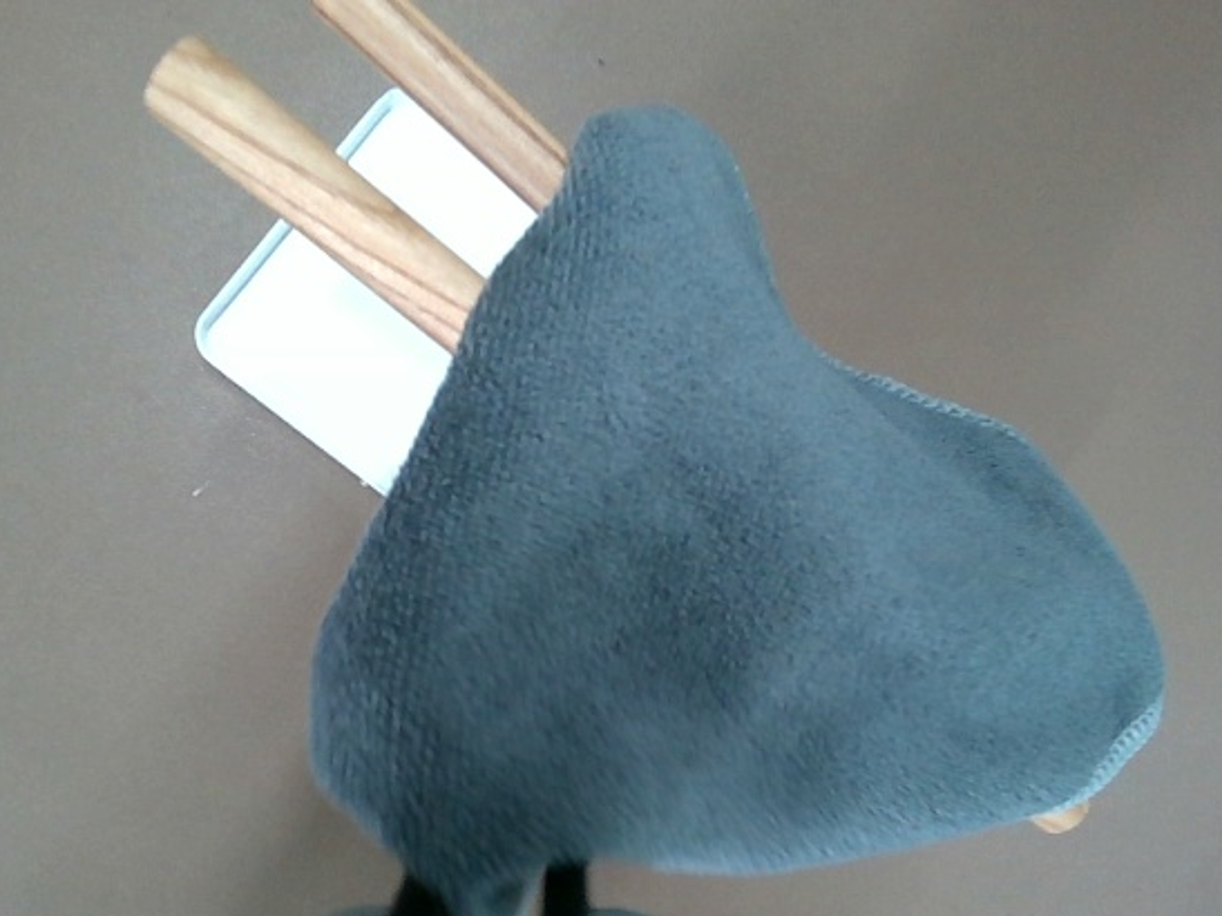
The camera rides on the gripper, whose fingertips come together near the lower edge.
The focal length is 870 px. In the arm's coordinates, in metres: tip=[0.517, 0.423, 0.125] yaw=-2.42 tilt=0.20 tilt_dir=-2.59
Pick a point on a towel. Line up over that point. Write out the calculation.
Towel: pixel (731, 581)
Spot straight below the gripper: (452, 690)
Error right in the picture ≈ 0.034 m
Error up in the picture ≈ 0.060 m
Picture right, in the arm's axes = (cos(yaw), sin(yaw)) = (cos(-2.42), sin(-2.42)) = (-0.751, -0.661)
Picture up, in the arm's axes = (-sin(yaw), cos(yaw)) = (0.661, -0.751)
Move = error right × picture right + error up × picture up = 0.034 × (-0.751, -0.661) + 0.060 × (0.661, -0.751) = (0.014, -0.068) m
Target = tip + move = (0.517, 0.423) + (0.014, -0.068) = (0.531, 0.355) m
Length of the move = √(0.014² + (-0.068)²) = 0.069 m
Already lined up (within 0.02 m)? 0.069 ≥ 0.02, so no
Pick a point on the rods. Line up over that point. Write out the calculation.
Rods: pixel (304, 179)
Spot straight below the gripper: (452, 690)
Error right in the picture ≈ -0.029 m
Error up in the picture ≈ 0.126 m
Picture right, in the arm's axes = (cos(yaw), sin(yaw)) = (cos(-2.42), sin(-2.42)) = (-0.751, -0.661)
Picture up, in the arm's axes = (-sin(yaw), cos(yaw)) = (0.661, -0.751)
Move = error right × picture right + error up × picture up = -0.029 × (-0.751, -0.661) + 0.126 × (0.661, -0.751) = (0.105, -0.075) m
Target = tip + move = (0.517, 0.423) + (0.105, -0.075) = (0.622, 0.348) m
Length of the move = √(0.105² + (-0.075)²) = 0.129 m
Already lined up (within 0.02 m)? 0.129 ≥ 0.02, so no
